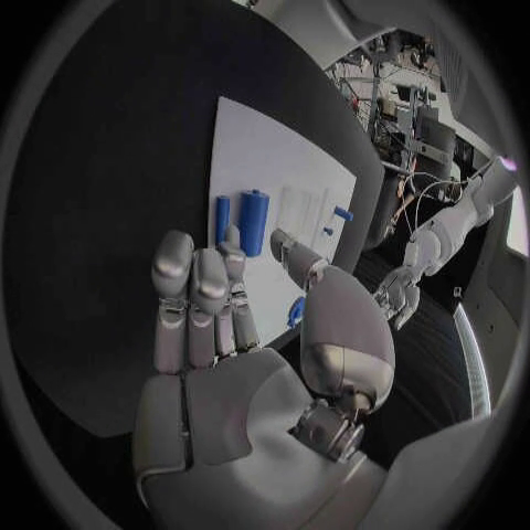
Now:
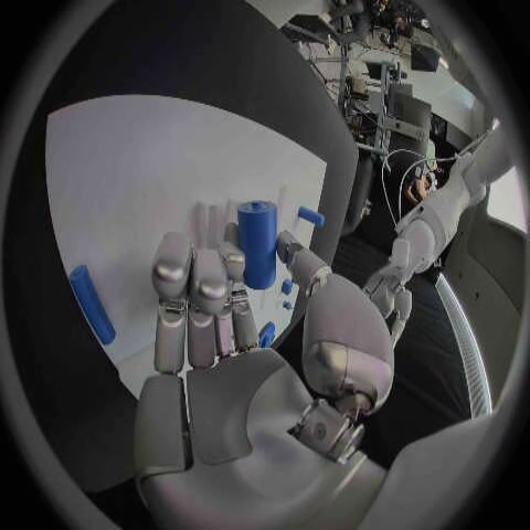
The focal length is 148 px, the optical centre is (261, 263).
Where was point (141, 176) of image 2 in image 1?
[262, 160]
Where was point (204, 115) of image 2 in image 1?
[293, 137]
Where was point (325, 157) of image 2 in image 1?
[354, 170]
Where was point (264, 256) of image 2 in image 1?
moved
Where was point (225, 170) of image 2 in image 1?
[298, 171]
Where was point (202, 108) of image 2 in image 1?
[292, 133]
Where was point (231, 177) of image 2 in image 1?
[300, 176]
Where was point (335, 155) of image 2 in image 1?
[362, 169]
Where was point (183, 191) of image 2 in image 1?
[278, 176]
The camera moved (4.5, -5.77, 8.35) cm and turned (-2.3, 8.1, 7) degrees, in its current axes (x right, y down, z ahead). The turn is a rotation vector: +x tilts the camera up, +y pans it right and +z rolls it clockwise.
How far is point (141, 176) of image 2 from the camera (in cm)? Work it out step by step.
In image 1: (262, 160)
Lens distortion: too large to triangulate
Depth ≈ 7.2 cm
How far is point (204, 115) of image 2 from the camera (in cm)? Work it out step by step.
In image 1: (293, 137)
Lens distortion: too large to triangulate
Depth ≈ 8.6 cm
